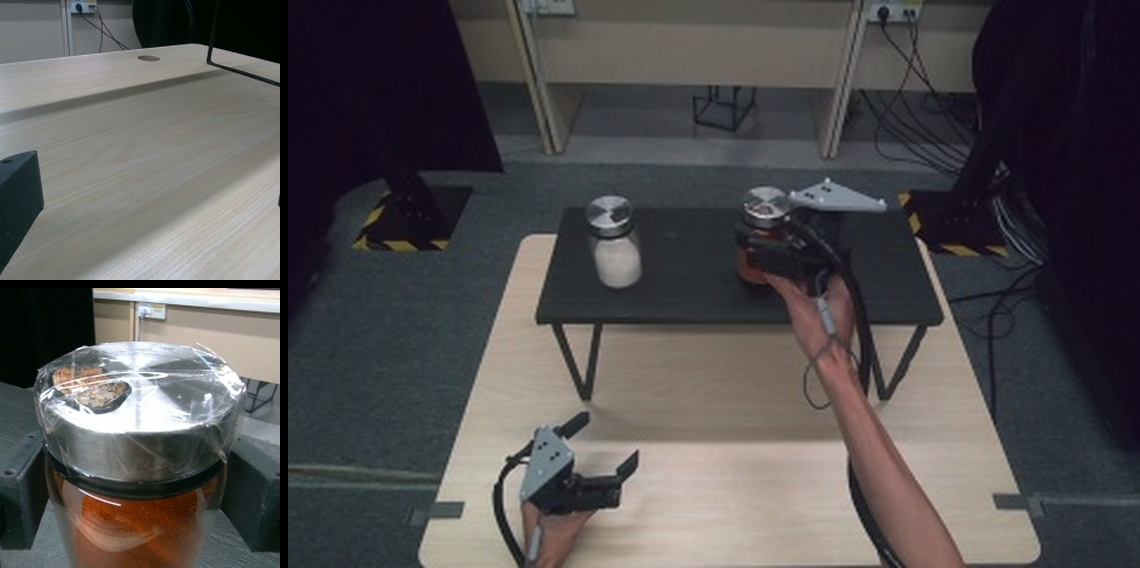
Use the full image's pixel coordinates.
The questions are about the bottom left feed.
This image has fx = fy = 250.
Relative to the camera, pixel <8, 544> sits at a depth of 7.2 centimeters.
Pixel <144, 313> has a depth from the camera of 156.2 centimeters.
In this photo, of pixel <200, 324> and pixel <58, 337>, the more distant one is pixel <200, 324>.
